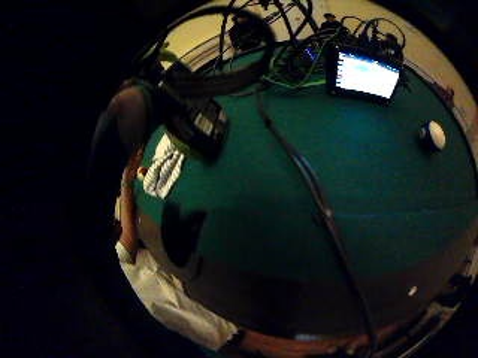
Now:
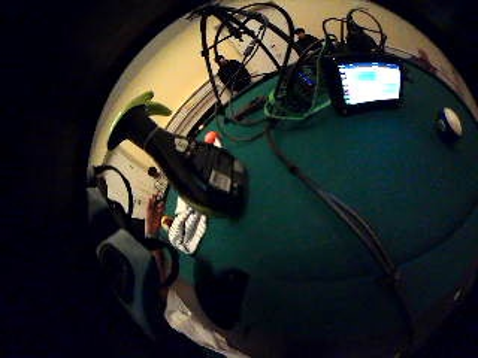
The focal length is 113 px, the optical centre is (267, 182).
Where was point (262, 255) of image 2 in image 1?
[227, 198]
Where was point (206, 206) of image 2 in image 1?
[187, 144]
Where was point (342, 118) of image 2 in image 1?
[330, 98]
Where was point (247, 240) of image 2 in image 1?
[216, 184]
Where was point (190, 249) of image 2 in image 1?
[161, 195]
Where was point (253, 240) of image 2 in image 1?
[221, 185]
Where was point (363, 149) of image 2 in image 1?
[339, 128]
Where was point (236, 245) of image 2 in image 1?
[206, 188]
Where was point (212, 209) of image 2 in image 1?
[191, 148]
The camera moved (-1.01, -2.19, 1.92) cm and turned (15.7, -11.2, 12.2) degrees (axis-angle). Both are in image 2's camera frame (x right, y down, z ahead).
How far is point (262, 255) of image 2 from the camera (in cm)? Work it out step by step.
In image 1: (227, 198)
Lens distortion: too large to triangulate
Estimated depth ≈ 13.2 cm
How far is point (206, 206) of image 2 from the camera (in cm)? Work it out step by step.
In image 1: (187, 144)
Lens distortion: too large to triangulate
Estimated depth ≈ 12.6 cm
